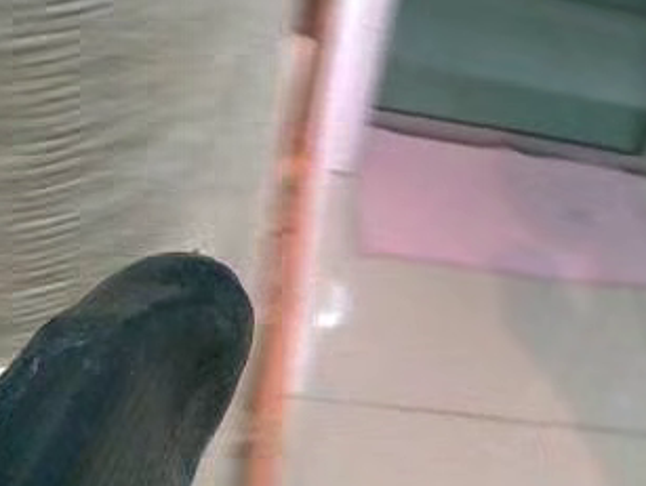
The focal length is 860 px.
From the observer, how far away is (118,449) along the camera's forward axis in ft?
0.23

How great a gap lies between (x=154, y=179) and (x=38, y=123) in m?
0.02

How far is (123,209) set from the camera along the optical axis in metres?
0.12

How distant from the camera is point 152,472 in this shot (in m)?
0.08

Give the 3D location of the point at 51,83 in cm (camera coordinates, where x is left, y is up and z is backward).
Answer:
(3.2, 1.9, -10.5)

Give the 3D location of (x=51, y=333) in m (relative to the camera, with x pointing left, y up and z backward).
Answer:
(0.022, -0.007, -0.072)

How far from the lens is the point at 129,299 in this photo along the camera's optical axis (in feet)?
0.27

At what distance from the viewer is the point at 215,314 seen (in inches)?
3.41

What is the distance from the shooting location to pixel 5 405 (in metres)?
0.07

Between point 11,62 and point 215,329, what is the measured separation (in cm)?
4.1

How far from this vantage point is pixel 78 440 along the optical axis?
65 millimetres

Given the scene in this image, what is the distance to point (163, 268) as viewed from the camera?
0.294 ft
